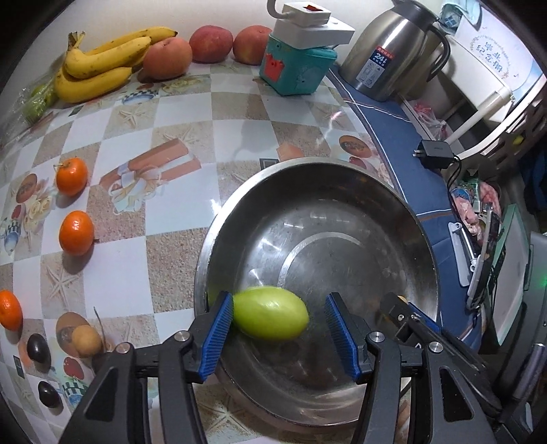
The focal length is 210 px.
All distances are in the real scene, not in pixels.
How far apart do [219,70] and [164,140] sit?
0.173 metres

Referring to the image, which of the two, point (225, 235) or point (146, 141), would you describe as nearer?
point (225, 235)

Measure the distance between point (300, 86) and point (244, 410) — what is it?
0.369 metres

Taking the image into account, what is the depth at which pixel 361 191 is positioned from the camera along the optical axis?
0.197 meters

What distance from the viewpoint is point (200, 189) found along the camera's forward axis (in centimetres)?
16.9

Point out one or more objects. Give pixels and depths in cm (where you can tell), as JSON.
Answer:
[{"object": "steel bowl", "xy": [342, 222], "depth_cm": 20.0}, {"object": "green oval fruit", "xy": [270, 314], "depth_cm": 12.0}, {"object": "teal box", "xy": [294, 68], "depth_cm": 20.0}, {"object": "steel thermos", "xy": [393, 51]}]

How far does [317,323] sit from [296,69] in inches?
11.38

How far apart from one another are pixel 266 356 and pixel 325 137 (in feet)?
0.806

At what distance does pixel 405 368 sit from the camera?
0.201 ft

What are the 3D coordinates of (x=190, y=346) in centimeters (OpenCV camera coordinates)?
(-3.4, 4.2, 7.0)

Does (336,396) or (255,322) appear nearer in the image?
(255,322)

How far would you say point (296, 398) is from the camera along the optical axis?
13.0 cm

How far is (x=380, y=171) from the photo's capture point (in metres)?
0.245

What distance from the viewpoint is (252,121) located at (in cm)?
20.9

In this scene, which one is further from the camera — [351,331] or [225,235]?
[225,235]

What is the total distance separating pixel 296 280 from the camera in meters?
0.170

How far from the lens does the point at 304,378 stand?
145mm

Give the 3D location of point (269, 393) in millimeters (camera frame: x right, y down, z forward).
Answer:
(-5, 109, 120)
